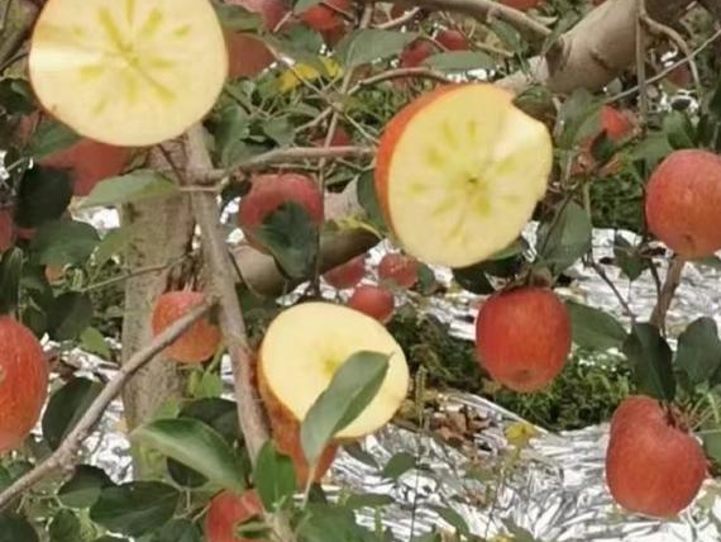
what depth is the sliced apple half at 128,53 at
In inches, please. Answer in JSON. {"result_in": 34.9}
